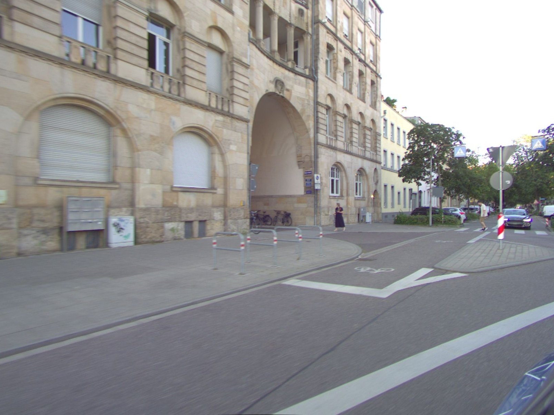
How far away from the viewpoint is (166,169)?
13.1 meters

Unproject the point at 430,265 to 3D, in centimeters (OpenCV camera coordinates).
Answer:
(360, 132, 828)

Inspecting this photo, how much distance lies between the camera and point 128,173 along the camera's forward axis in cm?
1186

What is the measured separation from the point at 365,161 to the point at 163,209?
21.4 m

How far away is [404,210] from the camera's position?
124 feet

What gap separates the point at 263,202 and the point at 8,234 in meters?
18.0

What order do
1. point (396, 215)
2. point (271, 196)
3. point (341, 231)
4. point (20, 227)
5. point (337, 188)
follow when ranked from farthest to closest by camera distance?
point (396, 215) → point (337, 188) → point (271, 196) → point (341, 231) → point (20, 227)

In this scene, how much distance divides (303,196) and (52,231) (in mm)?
16245

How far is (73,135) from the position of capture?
10.5 metres

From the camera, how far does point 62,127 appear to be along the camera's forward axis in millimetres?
10279

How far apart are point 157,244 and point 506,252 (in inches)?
423

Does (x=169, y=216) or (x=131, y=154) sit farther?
(x=169, y=216)

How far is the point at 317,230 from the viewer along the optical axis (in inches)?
789

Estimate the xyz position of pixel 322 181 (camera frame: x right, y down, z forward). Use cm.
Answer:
(308, -170, 2347)

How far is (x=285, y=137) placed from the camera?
24.1m

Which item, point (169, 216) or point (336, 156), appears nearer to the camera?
point (169, 216)

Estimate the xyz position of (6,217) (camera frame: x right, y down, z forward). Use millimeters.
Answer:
(-7068, 247, 8646)

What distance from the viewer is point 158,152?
41.4ft

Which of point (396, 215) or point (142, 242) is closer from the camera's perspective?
point (142, 242)

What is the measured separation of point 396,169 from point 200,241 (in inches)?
1075

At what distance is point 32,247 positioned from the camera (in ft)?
30.5

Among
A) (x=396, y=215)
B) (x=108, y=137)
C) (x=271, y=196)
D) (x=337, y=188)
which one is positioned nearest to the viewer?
(x=108, y=137)

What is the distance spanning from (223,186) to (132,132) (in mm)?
5100
